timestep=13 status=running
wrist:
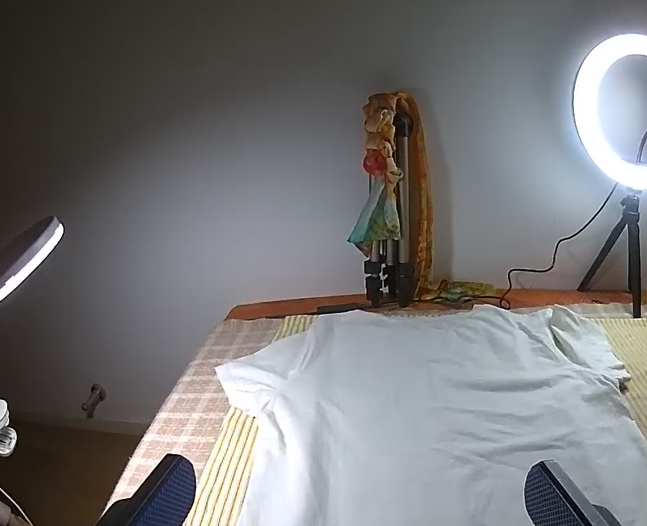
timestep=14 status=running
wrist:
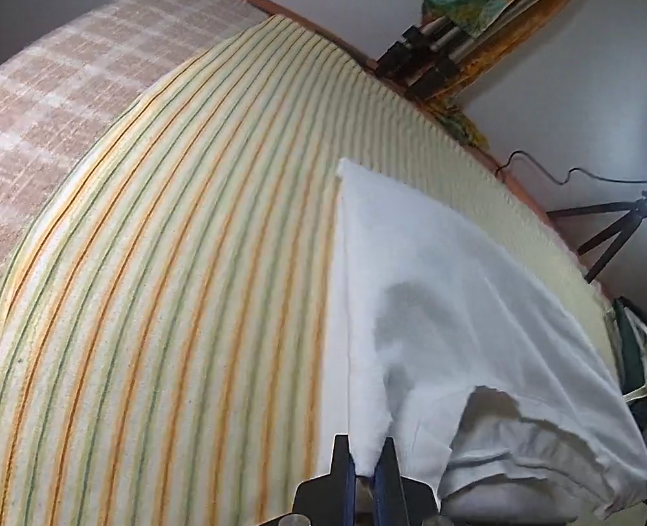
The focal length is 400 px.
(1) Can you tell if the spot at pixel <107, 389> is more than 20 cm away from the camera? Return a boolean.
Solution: False
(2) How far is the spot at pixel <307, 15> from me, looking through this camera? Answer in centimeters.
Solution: 42.9
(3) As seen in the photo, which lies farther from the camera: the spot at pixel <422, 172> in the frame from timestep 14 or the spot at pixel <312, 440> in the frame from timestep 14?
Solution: spot at pixel <422, 172> in the frame from timestep 14
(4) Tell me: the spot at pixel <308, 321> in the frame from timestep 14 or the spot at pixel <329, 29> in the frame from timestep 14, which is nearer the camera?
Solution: spot at pixel <308, 321> in the frame from timestep 14
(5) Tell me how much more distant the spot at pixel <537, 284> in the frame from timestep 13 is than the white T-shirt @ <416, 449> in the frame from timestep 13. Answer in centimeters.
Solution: 30.6
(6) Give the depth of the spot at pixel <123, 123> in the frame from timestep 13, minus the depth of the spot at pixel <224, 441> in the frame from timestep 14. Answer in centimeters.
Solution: 51.2
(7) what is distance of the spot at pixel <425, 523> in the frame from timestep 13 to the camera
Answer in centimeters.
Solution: 24.8
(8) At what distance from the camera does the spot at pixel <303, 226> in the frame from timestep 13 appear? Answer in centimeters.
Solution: 66.0
